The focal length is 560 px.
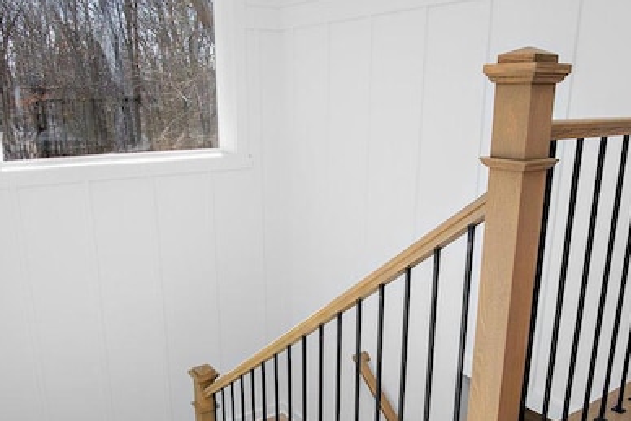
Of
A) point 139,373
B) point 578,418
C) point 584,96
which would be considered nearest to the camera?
point 578,418

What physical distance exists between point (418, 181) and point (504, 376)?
1.93 m

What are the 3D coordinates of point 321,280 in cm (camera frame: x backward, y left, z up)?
(-406, -4, -52)

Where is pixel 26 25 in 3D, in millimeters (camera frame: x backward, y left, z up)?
(-3349, 1696, 1078)

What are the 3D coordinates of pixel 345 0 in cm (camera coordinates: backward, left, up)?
(-351, -18, 126)

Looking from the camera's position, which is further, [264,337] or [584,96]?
[264,337]

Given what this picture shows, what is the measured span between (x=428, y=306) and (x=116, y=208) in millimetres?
2055

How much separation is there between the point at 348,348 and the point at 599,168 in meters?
2.71

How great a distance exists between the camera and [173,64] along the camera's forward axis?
3.89m

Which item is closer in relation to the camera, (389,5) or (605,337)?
(605,337)

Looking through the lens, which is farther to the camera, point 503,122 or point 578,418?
point 578,418

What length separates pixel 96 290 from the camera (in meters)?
3.60

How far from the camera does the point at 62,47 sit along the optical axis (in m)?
3.49

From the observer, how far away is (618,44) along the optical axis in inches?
88.7

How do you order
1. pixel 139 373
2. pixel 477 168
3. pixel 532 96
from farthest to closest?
1. pixel 139 373
2. pixel 477 168
3. pixel 532 96

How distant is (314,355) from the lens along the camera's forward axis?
414 cm

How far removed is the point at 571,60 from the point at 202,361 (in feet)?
10.2

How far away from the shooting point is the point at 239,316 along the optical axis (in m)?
4.24

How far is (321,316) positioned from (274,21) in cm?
279

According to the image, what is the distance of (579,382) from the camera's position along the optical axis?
2.56 m

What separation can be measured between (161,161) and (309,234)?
1.17 m

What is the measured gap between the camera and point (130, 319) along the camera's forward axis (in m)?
3.76

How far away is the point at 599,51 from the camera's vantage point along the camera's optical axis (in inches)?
91.2
